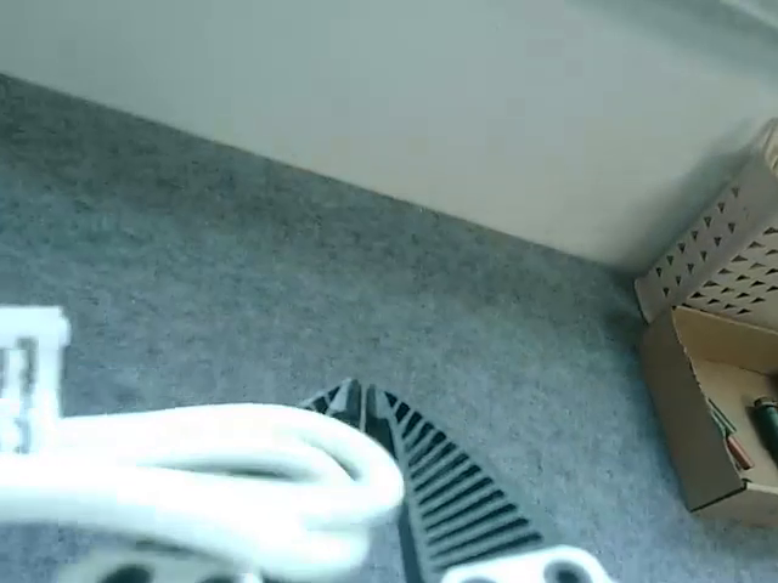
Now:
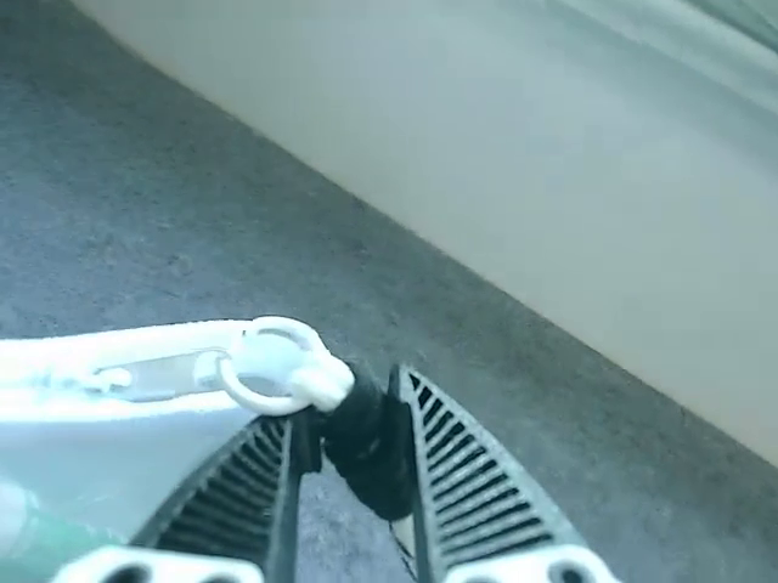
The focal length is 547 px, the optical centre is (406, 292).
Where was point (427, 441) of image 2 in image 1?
on the gripper
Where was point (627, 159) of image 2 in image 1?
[364, 19]
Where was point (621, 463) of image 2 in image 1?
[422, 317]
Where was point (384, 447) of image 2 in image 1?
moved
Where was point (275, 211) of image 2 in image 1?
out of view
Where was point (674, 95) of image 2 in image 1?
out of view
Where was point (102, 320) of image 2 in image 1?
out of view
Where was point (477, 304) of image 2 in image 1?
[254, 203]
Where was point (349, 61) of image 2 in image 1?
out of view
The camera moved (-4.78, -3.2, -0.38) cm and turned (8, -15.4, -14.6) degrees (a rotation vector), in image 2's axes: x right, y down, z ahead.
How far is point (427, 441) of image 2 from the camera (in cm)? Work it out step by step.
In image 1: it moves with the camera, so can't triangulate
Depth ≈ 10.9 cm
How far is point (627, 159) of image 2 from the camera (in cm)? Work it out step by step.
In image 1: (364, 19)
Lens distortion: small
With the camera's turn undone = (364, 19) rotated by (-8, 15.4, 14.6) degrees = (569, 118)
Shift in x = 569 − 627 = -58 px
Pixels from centre = 569 − 406 = 163 px
Depth = (focal length × move right − pixels from centre × move ahead) / shift = (547 × (-4.78) − 163 × (-0.38)) / (-58) = (-2614.66 − (-61.94)) / (-58) = -2552.72 / (-58) = 44.0 cm
